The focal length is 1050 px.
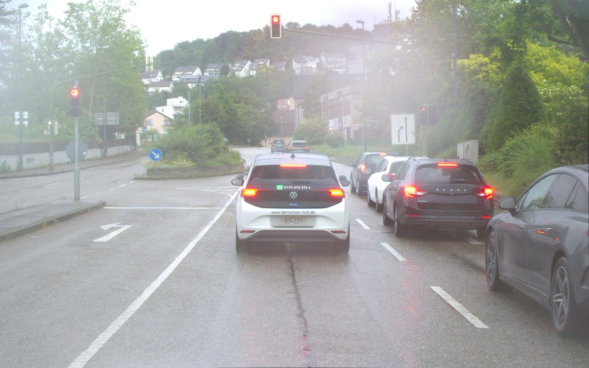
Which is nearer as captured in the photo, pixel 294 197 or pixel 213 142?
pixel 294 197

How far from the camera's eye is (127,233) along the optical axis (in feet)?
65.4

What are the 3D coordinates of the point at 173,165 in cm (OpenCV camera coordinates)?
(-555, -70, 4910)

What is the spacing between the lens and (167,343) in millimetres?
8681

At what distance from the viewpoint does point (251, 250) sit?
51.4 feet

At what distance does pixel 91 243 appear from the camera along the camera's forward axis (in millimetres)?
17742

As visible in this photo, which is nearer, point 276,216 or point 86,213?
point 276,216

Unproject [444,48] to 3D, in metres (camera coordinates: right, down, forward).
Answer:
(9.72, -8.31, 67.01)

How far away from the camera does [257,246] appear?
51.3ft

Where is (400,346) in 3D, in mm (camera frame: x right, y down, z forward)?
(885, 1350, 8599)

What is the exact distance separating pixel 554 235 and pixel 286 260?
6493 millimetres

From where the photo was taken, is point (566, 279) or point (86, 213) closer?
point (566, 279)

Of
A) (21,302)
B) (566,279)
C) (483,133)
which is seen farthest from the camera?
(483,133)

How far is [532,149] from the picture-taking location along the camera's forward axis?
112 feet

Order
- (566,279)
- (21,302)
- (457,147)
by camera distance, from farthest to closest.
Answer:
(457,147) → (21,302) → (566,279)

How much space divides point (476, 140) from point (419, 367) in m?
35.3

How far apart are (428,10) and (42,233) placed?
53321 mm

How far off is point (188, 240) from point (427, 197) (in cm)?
434

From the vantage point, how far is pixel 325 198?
611 inches

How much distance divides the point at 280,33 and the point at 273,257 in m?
27.5

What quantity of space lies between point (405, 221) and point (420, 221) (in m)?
1.00

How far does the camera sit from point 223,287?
486 inches

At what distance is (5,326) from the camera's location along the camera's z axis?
954 centimetres
